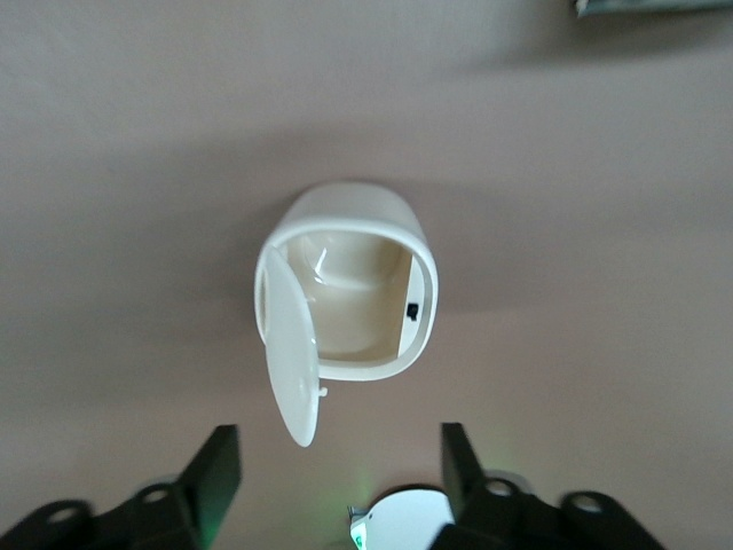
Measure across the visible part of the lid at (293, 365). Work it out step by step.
Actual size ≈ 13.0 cm
Edges: (279, 251), (303, 446)
Apparent size = √((303 − 279)² + (446 − 251)²) = 196 px
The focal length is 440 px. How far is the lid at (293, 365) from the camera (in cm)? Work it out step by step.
Depth = focal length × actual size ÷ apparent size = 440 × 13.0 ÷ 196 = 29.2 cm
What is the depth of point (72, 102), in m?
0.388
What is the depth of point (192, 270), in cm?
45.9
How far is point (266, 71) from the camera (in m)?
0.374
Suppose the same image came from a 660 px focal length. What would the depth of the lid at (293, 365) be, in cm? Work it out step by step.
Depth = focal length × actual size ÷ apparent size = 660 × 13.0 ÷ 196 = 43.8 cm
